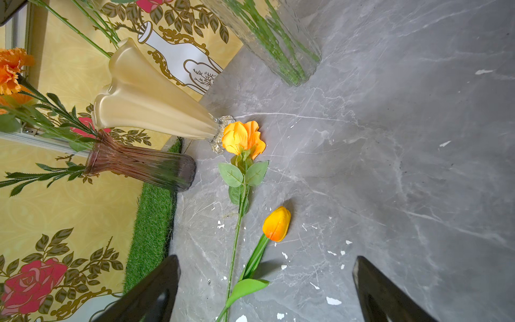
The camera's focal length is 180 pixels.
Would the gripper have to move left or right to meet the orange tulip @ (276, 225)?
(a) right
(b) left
a
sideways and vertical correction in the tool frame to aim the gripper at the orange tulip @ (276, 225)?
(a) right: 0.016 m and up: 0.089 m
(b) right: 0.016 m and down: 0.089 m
b
